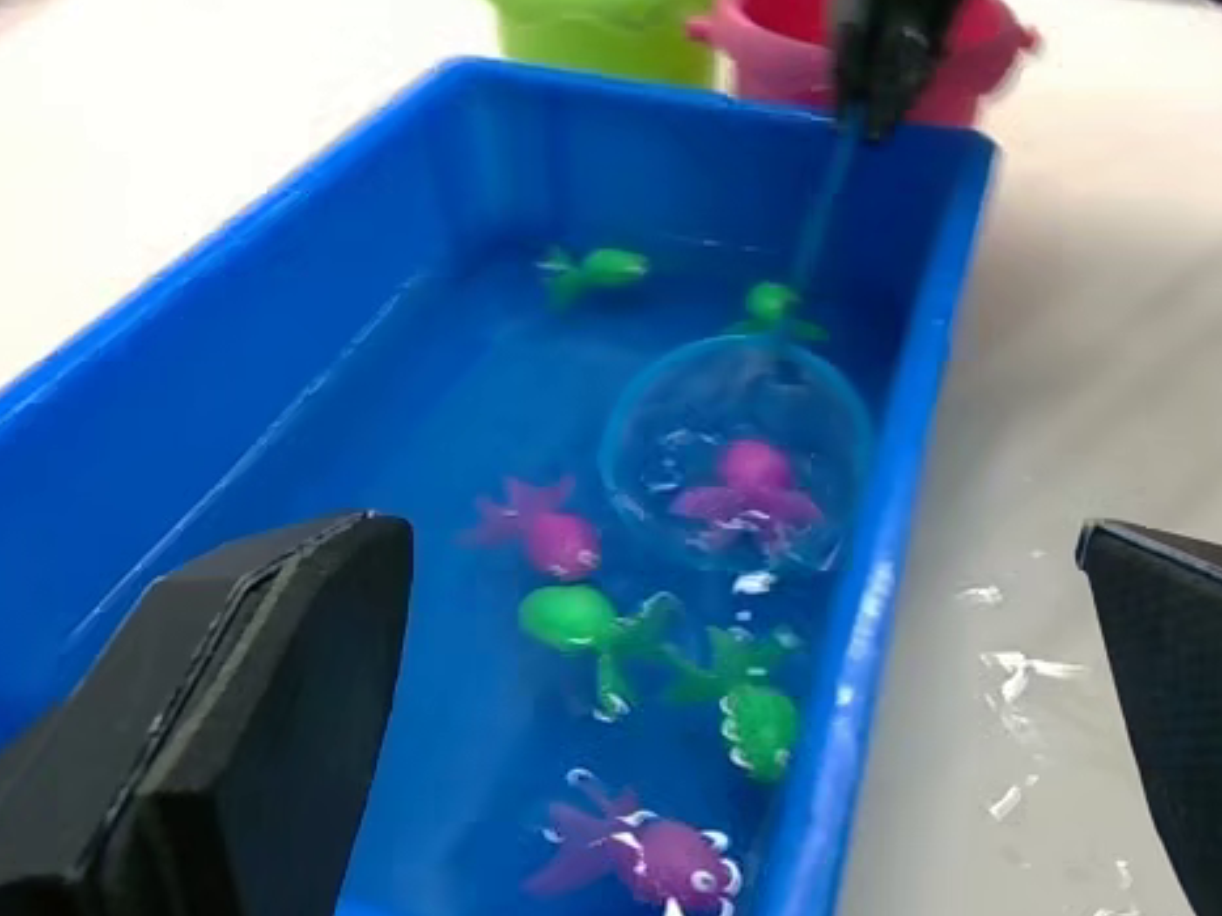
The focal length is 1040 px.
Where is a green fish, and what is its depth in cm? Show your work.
Location: (608, 265)
Opposite edges: (544, 283), (630, 253)
Span in the image = sqrt((630 - 544)**2 + (283 - 253)**2) = 91 px
Actual span ~ 3.4 cm
Distance from the camera = focal length * actual span / span in the image = 1040 * 3.4 / 91 = 38.9 cm
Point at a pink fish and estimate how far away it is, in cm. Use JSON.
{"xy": [561, 540], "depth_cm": 26.5}
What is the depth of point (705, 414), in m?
0.306
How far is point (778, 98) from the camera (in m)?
0.341
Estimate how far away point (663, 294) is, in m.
0.371
